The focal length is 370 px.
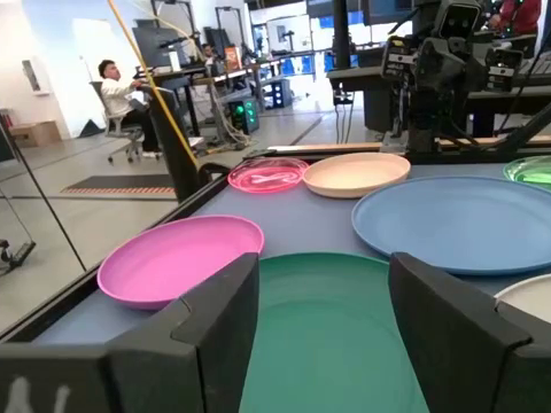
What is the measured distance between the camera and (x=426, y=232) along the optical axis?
1.458 feet

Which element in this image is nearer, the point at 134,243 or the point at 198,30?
the point at 134,243

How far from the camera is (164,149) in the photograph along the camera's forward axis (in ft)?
5.33

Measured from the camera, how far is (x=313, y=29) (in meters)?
4.46

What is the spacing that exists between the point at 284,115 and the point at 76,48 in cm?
296.8

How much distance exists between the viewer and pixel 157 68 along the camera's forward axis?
401.1cm

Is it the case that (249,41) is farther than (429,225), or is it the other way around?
(249,41)

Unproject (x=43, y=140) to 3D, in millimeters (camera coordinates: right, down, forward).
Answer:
(-3269, -930, 5357)

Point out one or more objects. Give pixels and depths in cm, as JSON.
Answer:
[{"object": "seated person", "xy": [122, 98], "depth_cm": 423.7}, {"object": "green plate", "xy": [324, 333], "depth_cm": 32.2}]

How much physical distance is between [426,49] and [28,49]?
592.0cm

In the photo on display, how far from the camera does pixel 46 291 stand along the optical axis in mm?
2151

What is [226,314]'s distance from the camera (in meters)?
0.07

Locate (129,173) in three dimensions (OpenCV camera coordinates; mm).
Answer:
(-1588, -356, 4120)

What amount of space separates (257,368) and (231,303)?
249 millimetres

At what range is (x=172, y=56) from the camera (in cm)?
395.1

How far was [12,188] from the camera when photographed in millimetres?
4345

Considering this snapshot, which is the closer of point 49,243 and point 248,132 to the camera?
point 49,243

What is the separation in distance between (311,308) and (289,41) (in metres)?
4.78
